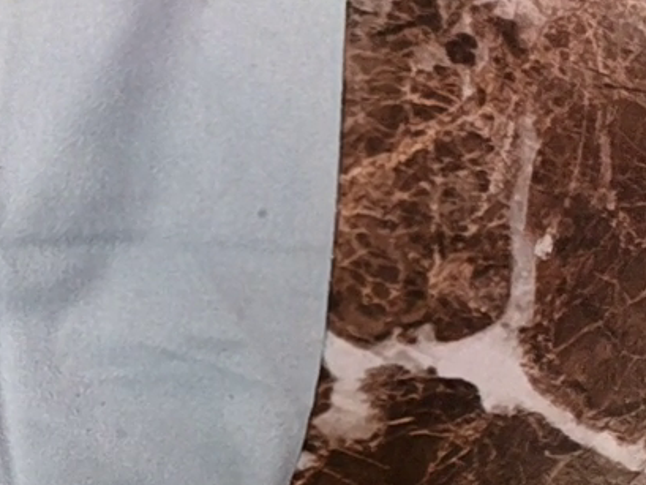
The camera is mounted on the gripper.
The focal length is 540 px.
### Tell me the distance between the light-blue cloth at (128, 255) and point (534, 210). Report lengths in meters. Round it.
0.07 m

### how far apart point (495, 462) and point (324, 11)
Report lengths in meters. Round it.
0.09 m

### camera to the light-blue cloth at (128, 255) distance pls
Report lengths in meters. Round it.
0.08 m

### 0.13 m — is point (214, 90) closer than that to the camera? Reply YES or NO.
YES

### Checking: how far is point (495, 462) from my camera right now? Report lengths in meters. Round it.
0.09 m

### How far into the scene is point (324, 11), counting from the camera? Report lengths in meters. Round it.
0.08 m

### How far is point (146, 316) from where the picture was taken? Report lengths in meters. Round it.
0.08 m

